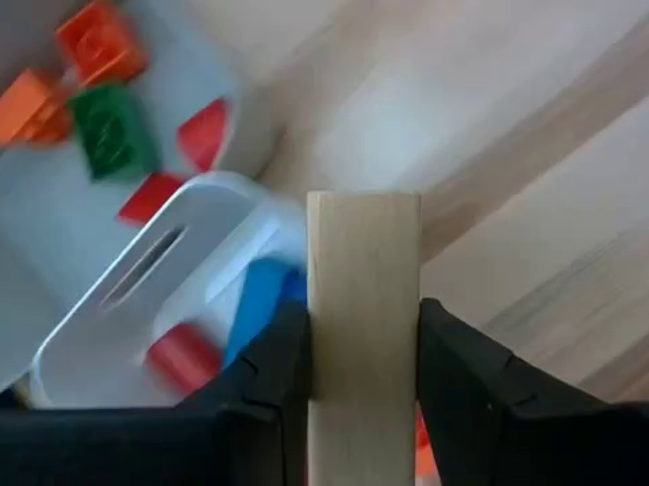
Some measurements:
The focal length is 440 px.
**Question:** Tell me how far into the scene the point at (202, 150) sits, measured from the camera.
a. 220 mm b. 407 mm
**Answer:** a. 220 mm

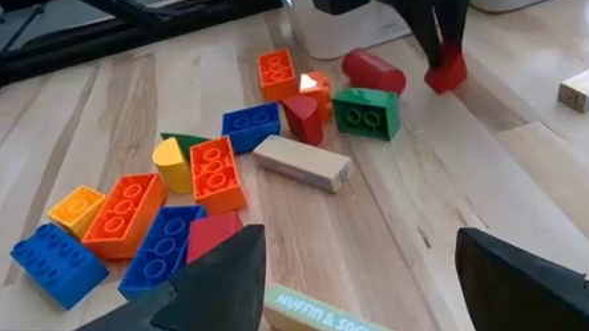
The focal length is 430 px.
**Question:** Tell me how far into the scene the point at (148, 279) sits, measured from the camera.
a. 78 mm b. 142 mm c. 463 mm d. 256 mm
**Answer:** d. 256 mm

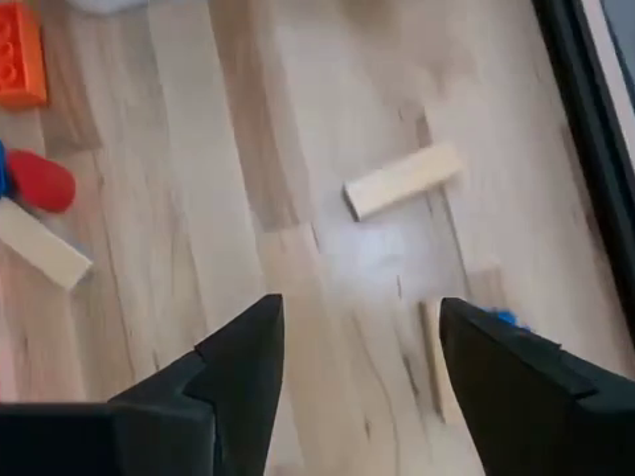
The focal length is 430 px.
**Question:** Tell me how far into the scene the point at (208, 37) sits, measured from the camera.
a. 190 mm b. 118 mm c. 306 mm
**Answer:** c. 306 mm

